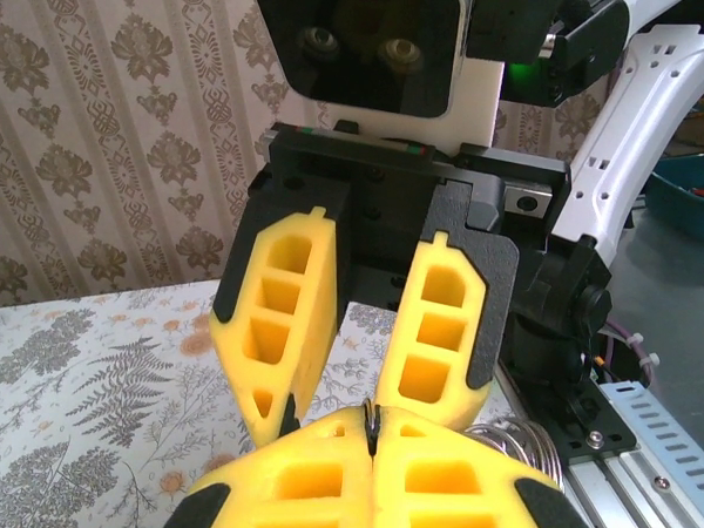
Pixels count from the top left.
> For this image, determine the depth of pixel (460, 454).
2.8 in.
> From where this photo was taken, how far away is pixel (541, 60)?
7.8 in.
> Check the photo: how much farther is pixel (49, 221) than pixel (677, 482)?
11.5 in.
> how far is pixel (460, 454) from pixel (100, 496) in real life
15.9 in.
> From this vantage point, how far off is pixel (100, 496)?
14.6 in.
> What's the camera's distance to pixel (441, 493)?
2.9 in.
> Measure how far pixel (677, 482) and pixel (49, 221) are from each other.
29.8 in.
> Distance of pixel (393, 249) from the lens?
6.1 in.
